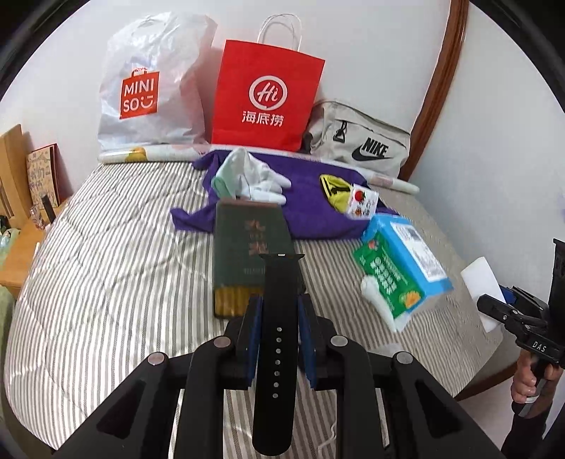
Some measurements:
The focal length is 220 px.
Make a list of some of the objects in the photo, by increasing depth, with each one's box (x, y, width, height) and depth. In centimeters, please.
dark green book: [213, 200, 82, 117]; 20.9 cm
green snack packet: [353, 232, 71, 87]; 24.4 cm
blue box: [362, 213, 91, 99]; 26.9 cm
white glove: [212, 147, 79, 58]; 31.8 cm
purple cloth: [170, 150, 198, 89]; 35.3 cm
white tube: [98, 144, 322, 51]; 38.2 cm
red paper bag: [212, 40, 113, 111]; 39.7 cm
beige Nike bag: [307, 101, 103, 77]; 49.0 cm

